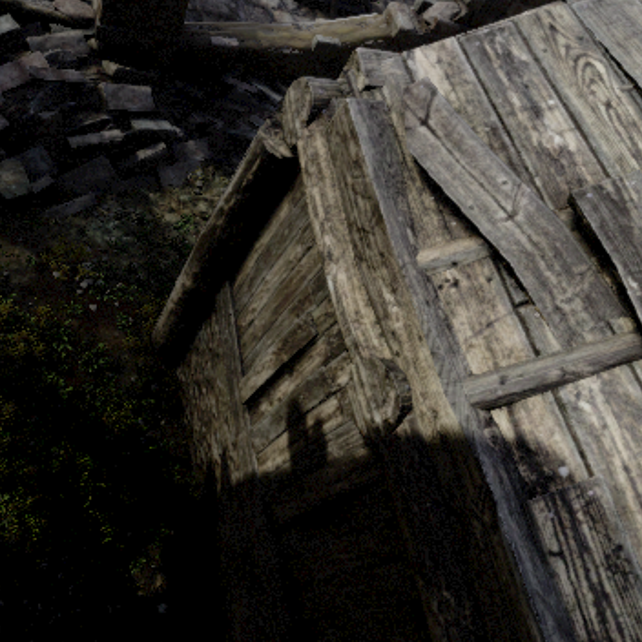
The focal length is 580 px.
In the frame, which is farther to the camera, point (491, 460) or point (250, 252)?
point (250, 252)

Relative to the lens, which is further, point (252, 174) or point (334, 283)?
point (252, 174)

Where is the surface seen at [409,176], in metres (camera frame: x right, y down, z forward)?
(0.62, -1.01, 3.95)

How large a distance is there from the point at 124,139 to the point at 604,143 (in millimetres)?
8185

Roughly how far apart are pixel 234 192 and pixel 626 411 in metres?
3.85

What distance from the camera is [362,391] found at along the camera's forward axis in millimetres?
3811

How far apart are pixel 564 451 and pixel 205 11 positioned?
43.7 ft

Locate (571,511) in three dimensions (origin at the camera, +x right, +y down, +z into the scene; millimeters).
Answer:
(1257, 938, 2905)

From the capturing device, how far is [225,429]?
6607 mm

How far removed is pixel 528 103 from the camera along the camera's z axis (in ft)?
13.1

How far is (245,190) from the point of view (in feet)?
17.6

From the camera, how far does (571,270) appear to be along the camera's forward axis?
338 centimetres

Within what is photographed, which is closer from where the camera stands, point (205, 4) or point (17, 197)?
point (17, 197)

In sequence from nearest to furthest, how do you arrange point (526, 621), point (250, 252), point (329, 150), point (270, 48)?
1. point (526, 621)
2. point (329, 150)
3. point (250, 252)
4. point (270, 48)

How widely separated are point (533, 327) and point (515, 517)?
3.51 ft

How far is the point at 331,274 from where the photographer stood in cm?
413

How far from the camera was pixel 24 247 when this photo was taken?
28.6ft

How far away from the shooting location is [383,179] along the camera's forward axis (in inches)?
153

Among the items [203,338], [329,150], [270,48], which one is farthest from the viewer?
[270,48]

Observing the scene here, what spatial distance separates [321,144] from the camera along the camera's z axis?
4435mm

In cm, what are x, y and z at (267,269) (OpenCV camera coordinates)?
(-49, -51, 557)

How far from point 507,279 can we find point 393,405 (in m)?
1.04

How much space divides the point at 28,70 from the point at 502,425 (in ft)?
31.6
